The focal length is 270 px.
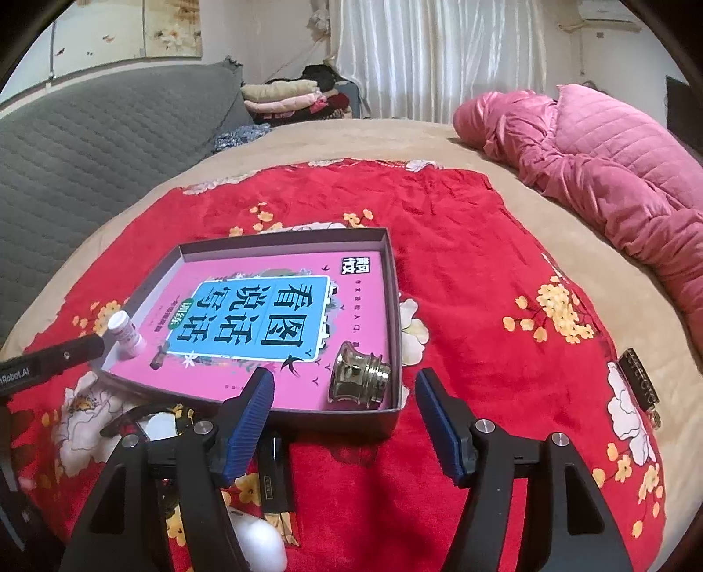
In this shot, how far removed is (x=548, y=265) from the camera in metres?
0.292

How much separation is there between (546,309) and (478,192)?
0.307 m

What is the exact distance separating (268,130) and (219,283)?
4.643 ft

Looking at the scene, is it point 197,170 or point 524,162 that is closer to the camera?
point 524,162

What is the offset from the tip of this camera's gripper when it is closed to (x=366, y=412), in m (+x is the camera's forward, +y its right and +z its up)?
(0.018, 0.010, -0.027)

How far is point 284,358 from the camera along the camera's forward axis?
0.219m

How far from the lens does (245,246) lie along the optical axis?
1.119ft

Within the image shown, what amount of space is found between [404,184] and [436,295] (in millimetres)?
316

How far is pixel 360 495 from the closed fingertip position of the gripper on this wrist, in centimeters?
8.7

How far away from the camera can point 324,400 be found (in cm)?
18.8

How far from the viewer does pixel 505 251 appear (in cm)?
32.1

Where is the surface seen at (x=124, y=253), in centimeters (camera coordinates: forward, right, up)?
(39.7, -44.1, 9.6)

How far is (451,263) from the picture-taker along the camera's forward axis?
1.004 ft

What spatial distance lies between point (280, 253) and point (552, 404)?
0.345 metres

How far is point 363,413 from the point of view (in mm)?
148

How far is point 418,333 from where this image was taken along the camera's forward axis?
0.760ft

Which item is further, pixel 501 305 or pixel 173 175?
pixel 173 175

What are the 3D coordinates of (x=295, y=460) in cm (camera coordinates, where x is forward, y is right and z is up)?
(16.0, -3.5, -10.8)

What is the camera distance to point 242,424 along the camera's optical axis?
82 millimetres

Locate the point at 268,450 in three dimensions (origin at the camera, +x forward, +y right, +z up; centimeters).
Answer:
(15.0, -5.0, -9.5)

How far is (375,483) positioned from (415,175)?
0.540 m

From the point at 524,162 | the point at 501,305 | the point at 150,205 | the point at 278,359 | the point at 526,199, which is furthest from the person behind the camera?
the point at 150,205

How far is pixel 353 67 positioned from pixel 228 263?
2.632 m

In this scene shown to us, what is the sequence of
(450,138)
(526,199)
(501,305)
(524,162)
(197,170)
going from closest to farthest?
(501,305) < (526,199) < (524,162) < (197,170) < (450,138)

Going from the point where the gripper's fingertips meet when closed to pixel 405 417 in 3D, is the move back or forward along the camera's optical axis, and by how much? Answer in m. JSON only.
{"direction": "forward", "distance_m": 0.050}

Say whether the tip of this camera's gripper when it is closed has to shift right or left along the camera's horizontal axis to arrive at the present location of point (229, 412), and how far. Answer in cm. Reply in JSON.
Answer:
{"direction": "left", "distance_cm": 4.3}

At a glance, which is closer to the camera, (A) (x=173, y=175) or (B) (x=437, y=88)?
(A) (x=173, y=175)
